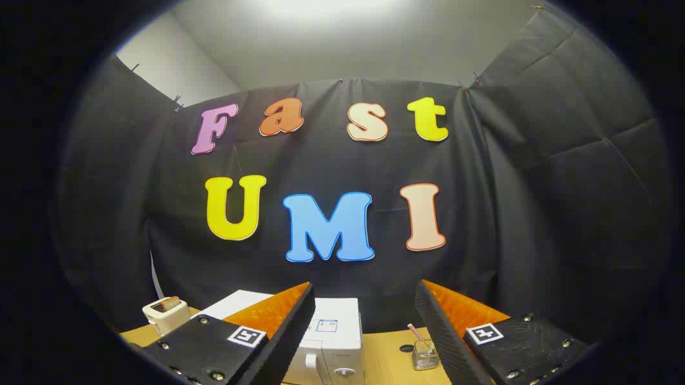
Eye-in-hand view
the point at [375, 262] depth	72 centimeters.
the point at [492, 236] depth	64 centimeters.
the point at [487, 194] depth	69 centimeters.
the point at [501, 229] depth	60 centimeters.
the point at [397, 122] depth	87 centimeters.
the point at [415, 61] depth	184 centimeters.
